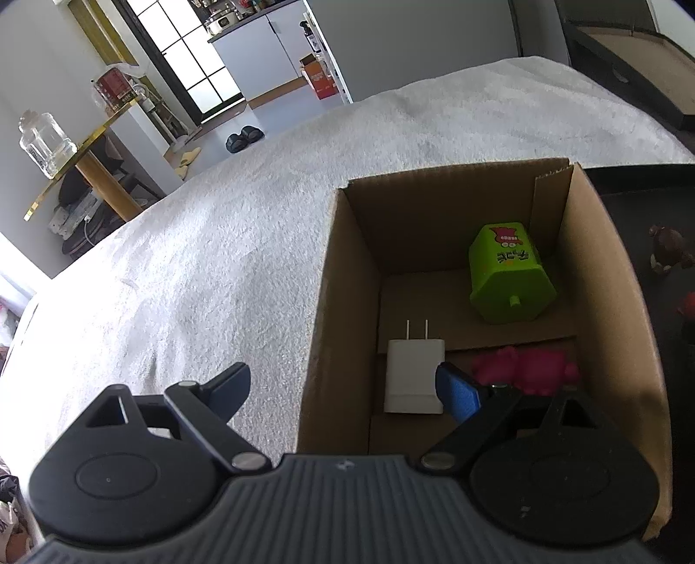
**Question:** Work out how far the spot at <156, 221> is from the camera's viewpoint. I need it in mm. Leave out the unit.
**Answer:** 584

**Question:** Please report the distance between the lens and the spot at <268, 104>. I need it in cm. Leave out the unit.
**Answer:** 223.8

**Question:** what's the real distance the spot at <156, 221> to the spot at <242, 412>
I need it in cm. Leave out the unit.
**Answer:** 51.8

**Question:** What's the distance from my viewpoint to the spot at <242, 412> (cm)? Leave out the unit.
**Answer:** 24.2

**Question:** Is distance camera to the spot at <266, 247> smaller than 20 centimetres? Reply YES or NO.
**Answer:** NO

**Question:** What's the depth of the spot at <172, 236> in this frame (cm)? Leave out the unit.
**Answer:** 51.1

